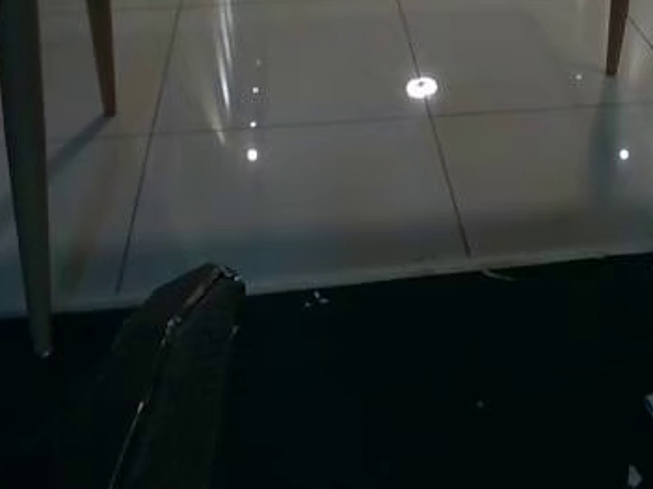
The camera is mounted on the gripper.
point (386, 302) camera distance = 107.0 cm
depth at point (547, 341) = 99.9 cm
distance from camera to point (129, 160) = 134.3 cm
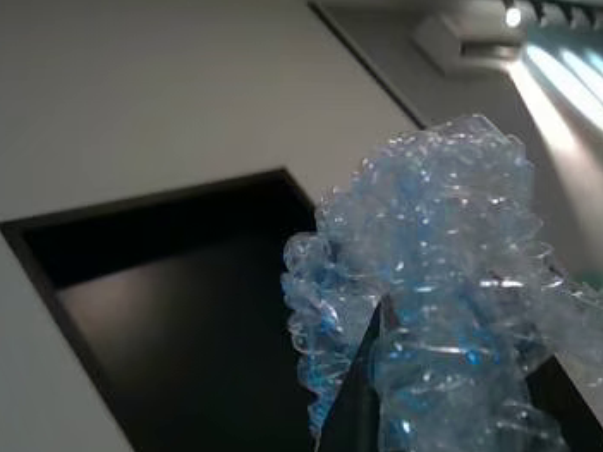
point (490, 171) camera distance = 11.6 cm
depth at point (325, 354) = 11.7 cm
distance from camera to point (509, 397) = 7.8 cm
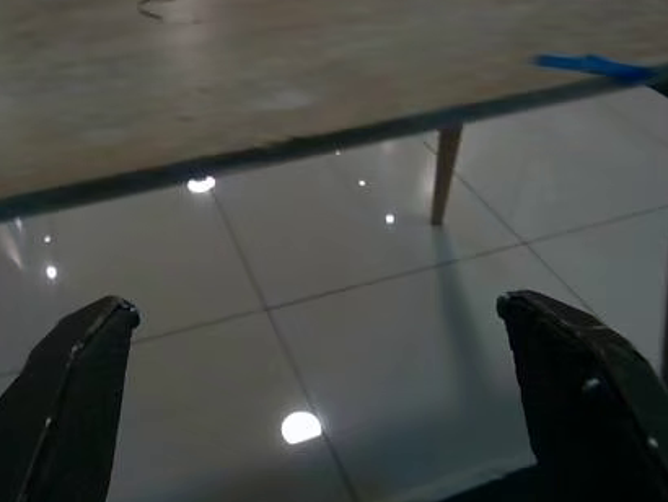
point (254, 95) camera distance = 32.7 cm
depth at point (422, 483) = 89.1 cm
distance from camera to point (323, 77) = 34.2 cm
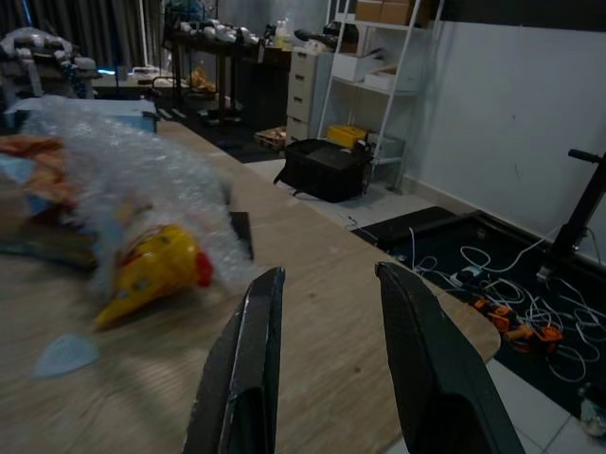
point (52, 430) camera distance = 20.4 cm
depth at point (313, 346) = 27.2 cm
distance from camera to point (177, 310) = 28.8 cm
